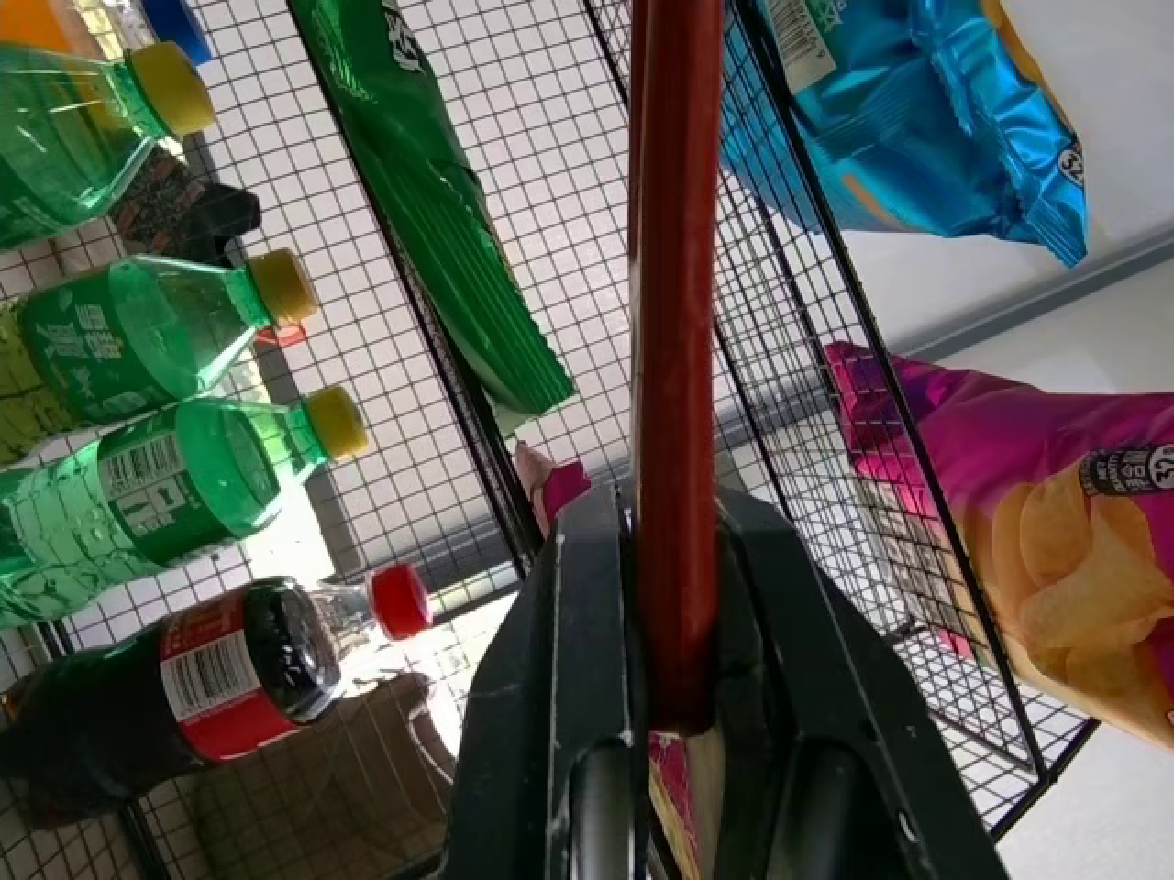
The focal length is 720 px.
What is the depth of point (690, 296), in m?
0.062
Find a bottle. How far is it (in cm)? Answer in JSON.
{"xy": [140, 334], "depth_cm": 27.0}
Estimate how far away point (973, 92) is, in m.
0.210
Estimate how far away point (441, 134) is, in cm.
17.2
